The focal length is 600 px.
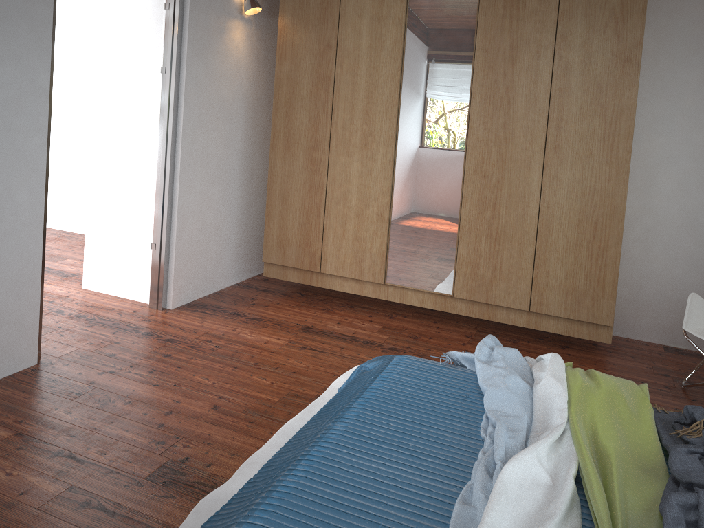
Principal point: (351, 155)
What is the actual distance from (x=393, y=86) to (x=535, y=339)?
175cm

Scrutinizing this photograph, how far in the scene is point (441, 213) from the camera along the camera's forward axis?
3.60 m

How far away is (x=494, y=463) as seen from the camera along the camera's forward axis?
1.61m

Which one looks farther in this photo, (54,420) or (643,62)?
(643,62)

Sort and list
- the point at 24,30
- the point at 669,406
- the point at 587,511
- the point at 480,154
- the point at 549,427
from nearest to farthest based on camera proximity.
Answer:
the point at 587,511 < the point at 549,427 < the point at 24,30 < the point at 669,406 < the point at 480,154

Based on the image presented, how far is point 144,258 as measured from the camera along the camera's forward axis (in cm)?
372

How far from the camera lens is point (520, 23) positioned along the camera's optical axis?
11.1 feet

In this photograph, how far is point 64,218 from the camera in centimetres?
556

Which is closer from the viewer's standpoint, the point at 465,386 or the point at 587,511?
the point at 587,511

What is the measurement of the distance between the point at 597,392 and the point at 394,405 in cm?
68

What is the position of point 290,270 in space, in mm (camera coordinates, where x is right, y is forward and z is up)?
(-413, 4030, -775)

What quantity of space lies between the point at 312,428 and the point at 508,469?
673mm

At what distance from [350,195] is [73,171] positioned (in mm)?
3048

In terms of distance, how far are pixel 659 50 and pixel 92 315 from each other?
3717 mm

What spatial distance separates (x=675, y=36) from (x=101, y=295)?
390cm

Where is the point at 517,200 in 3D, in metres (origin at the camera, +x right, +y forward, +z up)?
(0.94, 3.42, -0.26)

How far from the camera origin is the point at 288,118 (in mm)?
3966

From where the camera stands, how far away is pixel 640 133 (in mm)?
3708

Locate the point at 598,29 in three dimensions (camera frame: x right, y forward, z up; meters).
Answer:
(1.33, 3.23, 0.68)

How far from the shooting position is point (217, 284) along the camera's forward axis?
4.08 metres

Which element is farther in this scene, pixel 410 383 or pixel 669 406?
pixel 669 406

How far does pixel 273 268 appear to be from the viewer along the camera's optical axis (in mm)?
4078

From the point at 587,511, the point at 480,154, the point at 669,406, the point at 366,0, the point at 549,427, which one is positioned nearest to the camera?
the point at 587,511
